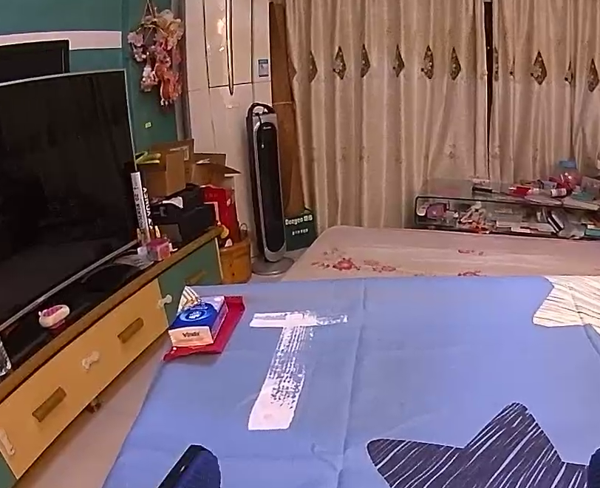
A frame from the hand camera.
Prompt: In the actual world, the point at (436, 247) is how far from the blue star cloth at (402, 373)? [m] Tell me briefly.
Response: Looks like 1.99 m.

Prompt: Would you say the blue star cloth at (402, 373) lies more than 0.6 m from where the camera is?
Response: No

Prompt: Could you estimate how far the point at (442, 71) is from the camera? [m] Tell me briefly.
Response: I'd estimate 2.63 m.

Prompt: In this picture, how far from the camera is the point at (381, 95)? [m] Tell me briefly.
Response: Somewhere near 2.77 m.

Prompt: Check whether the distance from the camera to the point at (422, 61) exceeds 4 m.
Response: No

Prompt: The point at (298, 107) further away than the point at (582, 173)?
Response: Yes

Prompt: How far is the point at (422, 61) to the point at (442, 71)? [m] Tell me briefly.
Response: Somewhere around 0.14 m.

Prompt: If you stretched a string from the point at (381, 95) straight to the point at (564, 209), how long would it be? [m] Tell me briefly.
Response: They're about 1.32 m apart.

